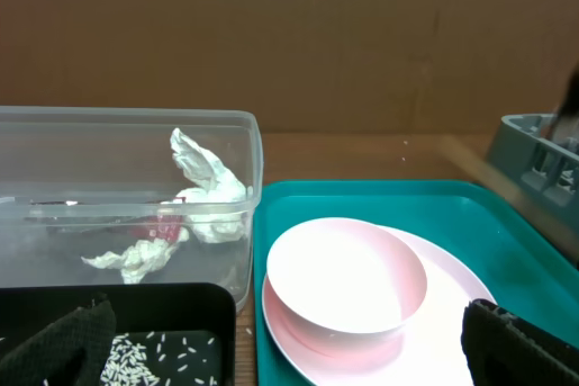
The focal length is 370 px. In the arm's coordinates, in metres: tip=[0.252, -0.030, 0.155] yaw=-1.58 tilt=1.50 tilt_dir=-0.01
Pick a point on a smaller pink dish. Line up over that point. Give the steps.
Smaller pink dish: at (345, 271)
Spot straight below the gripper: below the picture
Gap right in the picture ≈ 0.058 m
Gap up in the picture ≈ 0.172 m
Picture right, in the arm's axes = (cos(yaw), sin(yaw)) = (cos(-1.58), sin(-1.58)) = (-0.009, -1.000)
Picture up, in the arm's axes = (-sin(yaw), cos(yaw)) = (1.000, -0.009)
Move = gap right × picture right + gap up × picture up = 0.058 × (-0.009, -1.000) + 0.172 × (1.000, -0.009) = (0.171, -0.060) m
Target = tip + move = (0.252, -0.030) + (0.171, -0.060) = (0.423, -0.090) m
Length of the move = √(0.171² + (-0.060)²) = 0.181 m
Lined up already (within 0.02 m)? 0.181 ≥ 0.02, so no
